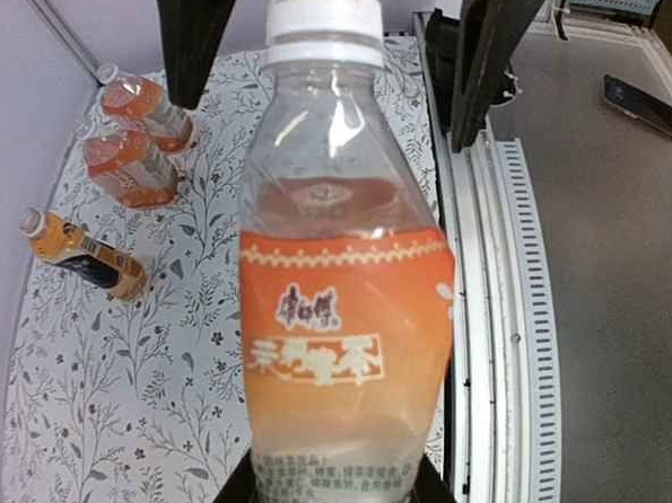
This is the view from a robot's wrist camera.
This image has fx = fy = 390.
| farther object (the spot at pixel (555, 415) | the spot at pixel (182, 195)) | the spot at pixel (182, 195) |
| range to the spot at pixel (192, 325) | 474 mm |
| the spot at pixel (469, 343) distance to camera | 415 mm |
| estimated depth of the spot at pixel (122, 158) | 431 mm |
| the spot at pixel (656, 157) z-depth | 462 mm |
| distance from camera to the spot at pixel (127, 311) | 497 mm |
